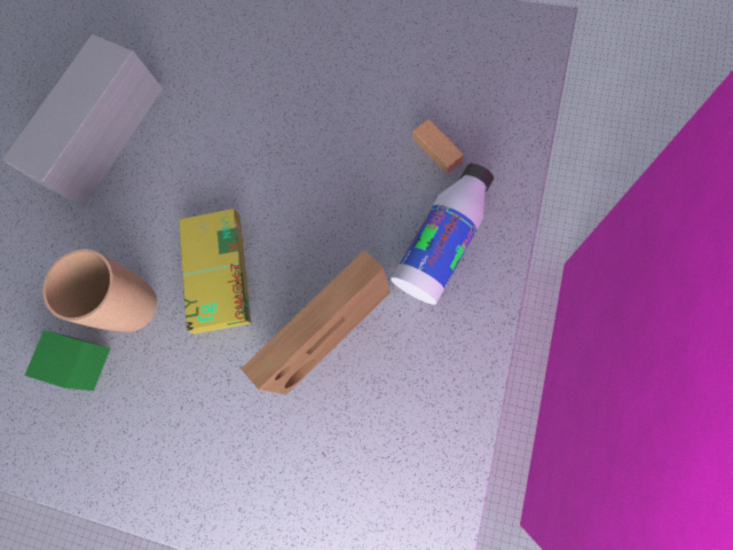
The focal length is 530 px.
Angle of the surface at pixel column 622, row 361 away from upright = 0°
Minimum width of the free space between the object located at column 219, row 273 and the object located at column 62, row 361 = 0.09m
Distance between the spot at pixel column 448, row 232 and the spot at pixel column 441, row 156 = 0.10m
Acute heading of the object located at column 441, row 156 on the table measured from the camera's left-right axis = 51°
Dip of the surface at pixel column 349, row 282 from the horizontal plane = 0°
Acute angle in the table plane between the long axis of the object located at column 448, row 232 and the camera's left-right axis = 60°
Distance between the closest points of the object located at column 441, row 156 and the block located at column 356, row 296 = 0.13m
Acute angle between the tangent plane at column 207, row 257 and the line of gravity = 90°
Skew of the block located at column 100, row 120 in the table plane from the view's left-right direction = 62°
